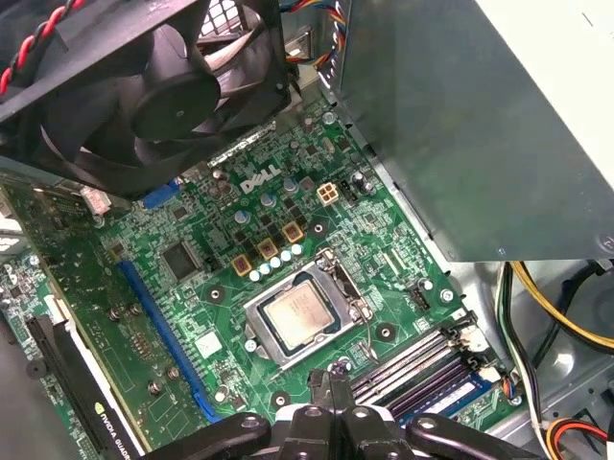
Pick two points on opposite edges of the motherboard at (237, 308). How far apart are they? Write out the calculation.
Actual size ≈ 18.8 cm
Edge pixels: (90, 350), (430, 255)
Apparent size = √((430 − 90)² + (350 − 255)²) = 353 px
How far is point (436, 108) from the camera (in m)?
0.148
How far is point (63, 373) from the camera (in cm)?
22.3
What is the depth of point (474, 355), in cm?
21.3
